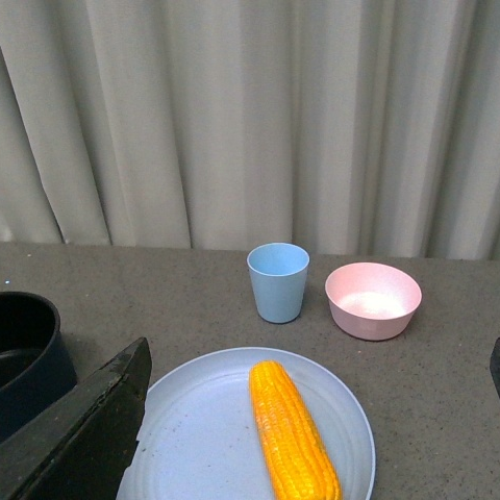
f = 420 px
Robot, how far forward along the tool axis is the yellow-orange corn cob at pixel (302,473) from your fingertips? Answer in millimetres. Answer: Around 110 mm.
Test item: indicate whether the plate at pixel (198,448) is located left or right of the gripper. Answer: Left.
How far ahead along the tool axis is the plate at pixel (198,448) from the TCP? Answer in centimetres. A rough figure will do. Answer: Around 16 cm.
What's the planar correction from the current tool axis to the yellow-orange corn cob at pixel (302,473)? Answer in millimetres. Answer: Right 10 mm, then down 227 mm.
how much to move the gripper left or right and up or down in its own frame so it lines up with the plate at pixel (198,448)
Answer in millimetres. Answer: Left 83 mm, then down 276 mm.
